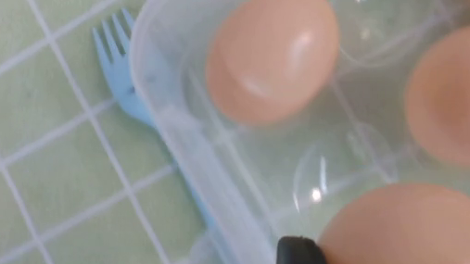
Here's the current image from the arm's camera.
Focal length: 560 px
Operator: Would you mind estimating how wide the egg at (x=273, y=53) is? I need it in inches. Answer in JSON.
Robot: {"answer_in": 2.2}
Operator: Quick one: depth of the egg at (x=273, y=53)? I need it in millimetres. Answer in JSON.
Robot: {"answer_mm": 197}
